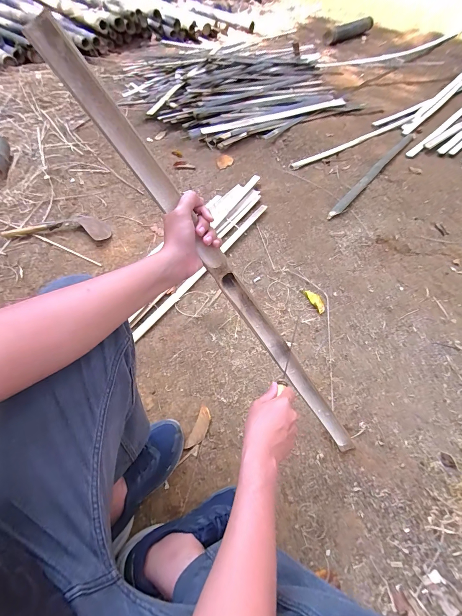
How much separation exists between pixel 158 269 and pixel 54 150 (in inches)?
55.69

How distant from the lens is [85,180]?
133.8cm

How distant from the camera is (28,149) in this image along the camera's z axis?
145.1 cm

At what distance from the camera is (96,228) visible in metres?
1.13

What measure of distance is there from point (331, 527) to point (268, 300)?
59.4 centimetres

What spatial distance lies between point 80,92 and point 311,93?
1766mm

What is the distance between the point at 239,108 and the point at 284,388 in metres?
1.58

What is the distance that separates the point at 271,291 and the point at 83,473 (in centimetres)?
72.9

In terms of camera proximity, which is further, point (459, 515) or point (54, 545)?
point (459, 515)

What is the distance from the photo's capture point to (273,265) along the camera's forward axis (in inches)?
41.08

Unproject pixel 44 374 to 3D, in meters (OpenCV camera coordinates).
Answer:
(-0.221, 0.078, 0.356)

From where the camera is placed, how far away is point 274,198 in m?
1.26

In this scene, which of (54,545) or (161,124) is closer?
(54,545)

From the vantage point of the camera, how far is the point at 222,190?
4.207 feet

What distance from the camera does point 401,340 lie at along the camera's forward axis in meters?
0.87

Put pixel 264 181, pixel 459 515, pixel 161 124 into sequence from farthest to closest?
pixel 161 124, pixel 264 181, pixel 459 515

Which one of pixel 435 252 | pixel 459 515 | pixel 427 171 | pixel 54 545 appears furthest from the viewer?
pixel 427 171

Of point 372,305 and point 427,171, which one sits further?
point 427,171

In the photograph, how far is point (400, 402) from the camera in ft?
2.53

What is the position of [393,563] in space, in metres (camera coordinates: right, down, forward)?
(0.321, 0.506, 0.596)

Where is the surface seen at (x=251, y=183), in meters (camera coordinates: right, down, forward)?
(0.089, -0.534, 1.296)

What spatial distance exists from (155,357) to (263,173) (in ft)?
3.14

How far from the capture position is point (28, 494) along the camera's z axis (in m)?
0.36
